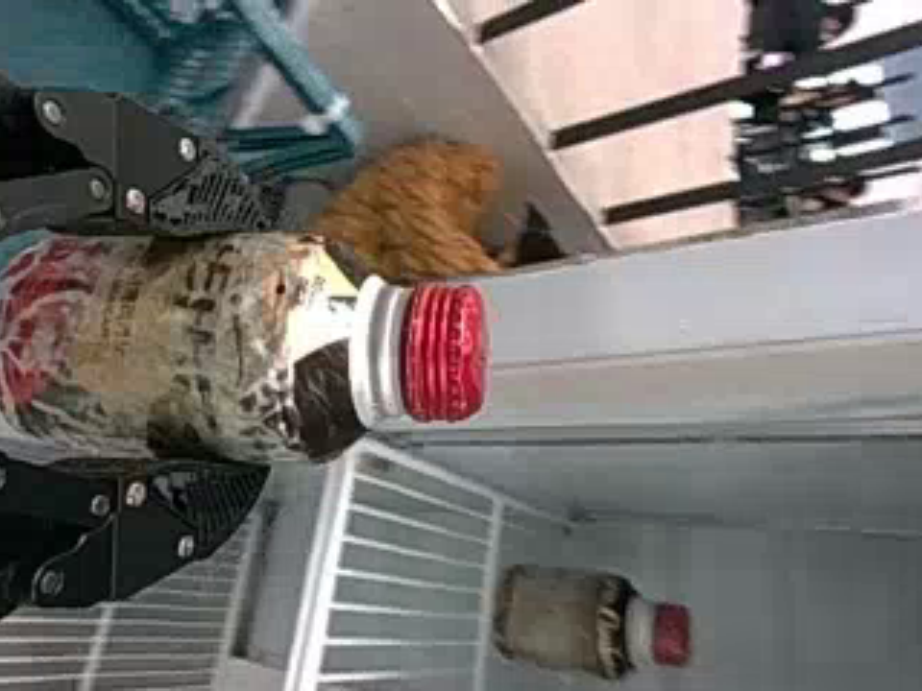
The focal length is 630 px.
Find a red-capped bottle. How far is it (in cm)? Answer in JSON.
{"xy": [226, 349], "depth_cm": 14.1}
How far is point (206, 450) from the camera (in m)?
0.156
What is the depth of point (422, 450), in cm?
37.0
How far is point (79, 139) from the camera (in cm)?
11.3
